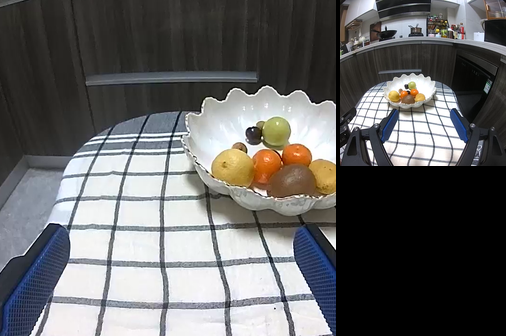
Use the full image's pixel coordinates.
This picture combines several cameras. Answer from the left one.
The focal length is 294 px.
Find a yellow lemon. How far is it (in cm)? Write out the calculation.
Position in the image: (233, 167)
Edge pixels: (212, 161), (254, 172)
Size in the image = sqrt((254 - 212)^2 + (172 - 161)^2) = 43 px
Actual size: about 5.4 cm
Depth = focal length * actual size / size in the image = 294 * 5.4 / 43 = 36.9 cm
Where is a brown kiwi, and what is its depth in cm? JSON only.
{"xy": [292, 181], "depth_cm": 33.6}
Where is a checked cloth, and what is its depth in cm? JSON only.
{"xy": [166, 250], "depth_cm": 32.4}
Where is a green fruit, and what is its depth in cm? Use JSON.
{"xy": [276, 131], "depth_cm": 45.1}
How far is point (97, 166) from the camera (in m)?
0.463
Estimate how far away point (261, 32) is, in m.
0.837
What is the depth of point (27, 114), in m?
1.066
